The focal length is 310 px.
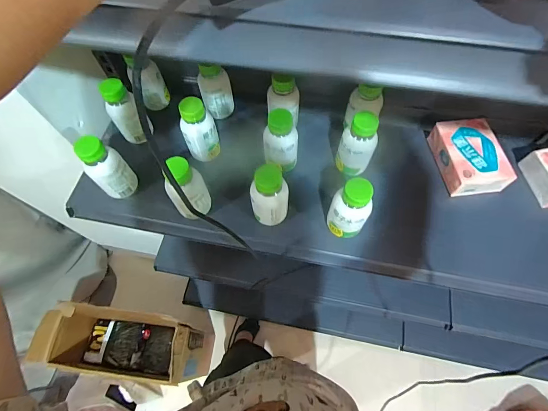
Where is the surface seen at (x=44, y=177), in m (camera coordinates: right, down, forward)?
(-0.755, -0.094, 1.015)

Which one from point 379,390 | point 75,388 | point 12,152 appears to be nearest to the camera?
point 12,152

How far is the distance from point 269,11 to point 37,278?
1.267m

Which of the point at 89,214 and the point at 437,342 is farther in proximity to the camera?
the point at 437,342

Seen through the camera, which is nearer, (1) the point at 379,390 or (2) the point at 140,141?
(2) the point at 140,141

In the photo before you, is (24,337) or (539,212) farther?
(24,337)

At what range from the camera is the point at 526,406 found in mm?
1164

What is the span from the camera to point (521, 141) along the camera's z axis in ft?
1.978

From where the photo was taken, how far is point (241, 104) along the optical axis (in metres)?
0.650

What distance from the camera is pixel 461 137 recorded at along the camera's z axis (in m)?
0.549

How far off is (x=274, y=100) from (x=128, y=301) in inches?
47.96

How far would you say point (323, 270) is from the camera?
117.7 cm

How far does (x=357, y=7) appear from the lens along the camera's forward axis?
17.4 cm

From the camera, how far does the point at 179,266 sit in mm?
943

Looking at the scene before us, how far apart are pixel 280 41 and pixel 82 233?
1323 millimetres

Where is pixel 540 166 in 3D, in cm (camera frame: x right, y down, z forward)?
(45.7, -6.8, 52.9)

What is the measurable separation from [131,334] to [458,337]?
1.105 metres

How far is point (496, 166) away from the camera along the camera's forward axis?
518 mm

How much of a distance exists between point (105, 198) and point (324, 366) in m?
1.056

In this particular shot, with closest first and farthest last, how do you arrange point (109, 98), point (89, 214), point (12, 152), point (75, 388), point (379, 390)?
1. point (109, 98)
2. point (89, 214)
3. point (12, 152)
4. point (75, 388)
5. point (379, 390)

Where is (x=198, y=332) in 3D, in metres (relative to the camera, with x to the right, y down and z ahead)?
(-0.258, 0.438, 1.060)

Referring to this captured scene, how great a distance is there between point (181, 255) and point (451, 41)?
882 mm

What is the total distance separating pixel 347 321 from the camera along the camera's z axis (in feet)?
3.848
